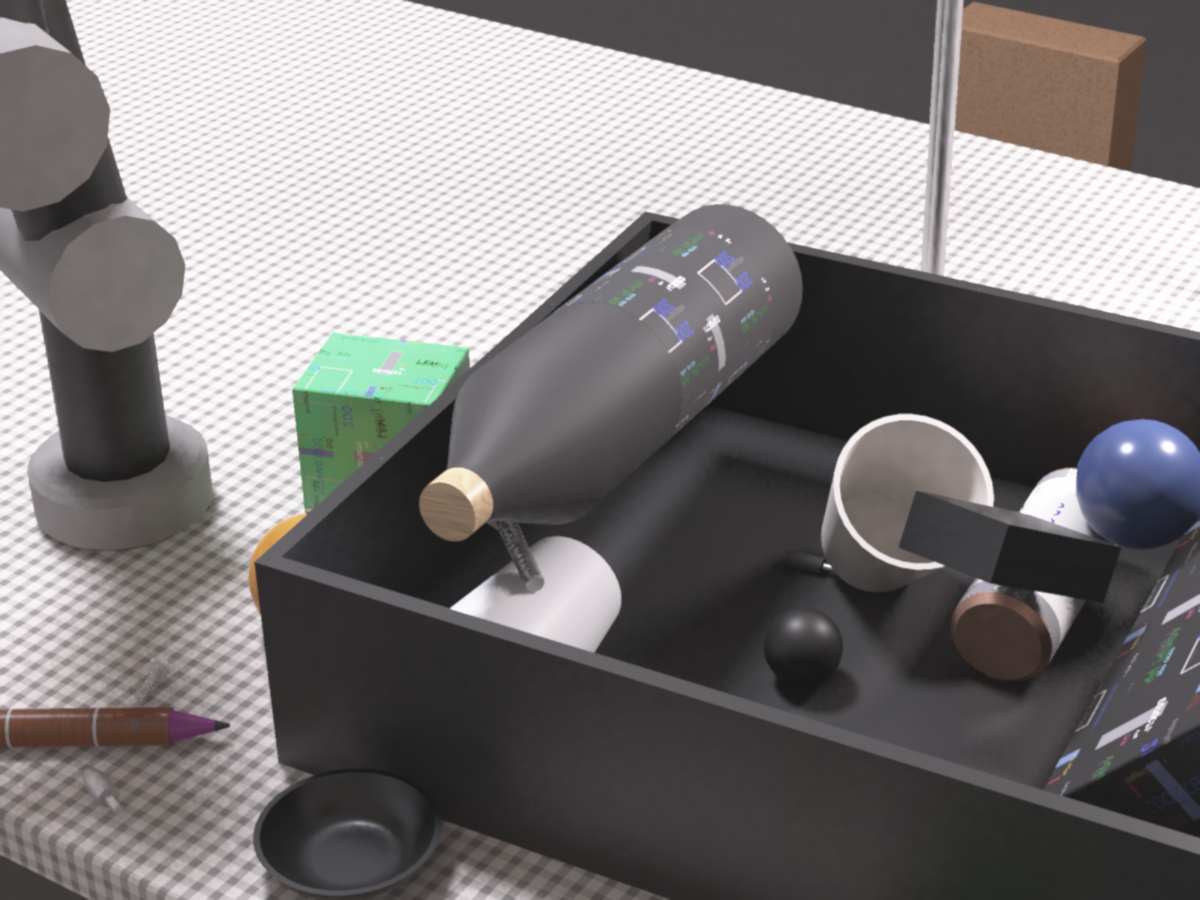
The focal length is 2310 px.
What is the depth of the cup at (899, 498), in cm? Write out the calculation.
Real span ≈ 10.0 cm
Edge pixels: (839, 575), (955, 430)
Span in the image = √((955 − 839)² + (575 − 430)²) = 186 px
Depth = focal length × real span / span in the image = 2310 × 10.0 / 186 = 124.2 cm
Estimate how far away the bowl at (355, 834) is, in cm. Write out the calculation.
Real span ≈ 8.6 cm
Edge pixels: (253, 834), (440, 834)
Span in the image = 440 − 253 = 187 px
Depth = focal length × real span / span in the image = 2310 × 8.6 / 187 = 106.2 cm
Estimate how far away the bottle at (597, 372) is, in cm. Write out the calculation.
Real span ≈ 8.6 cm
Edge pixels: (547, 317), (662, 444)
Span in the image = √((662 − 547)² + (444 − 317)²) = 171 px
Depth = focal length × real span / span in the image = 2310 × 8.6 / 171 = 116.2 cm
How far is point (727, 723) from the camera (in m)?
0.974
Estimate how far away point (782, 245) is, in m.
1.275
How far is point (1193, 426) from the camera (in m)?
1.250
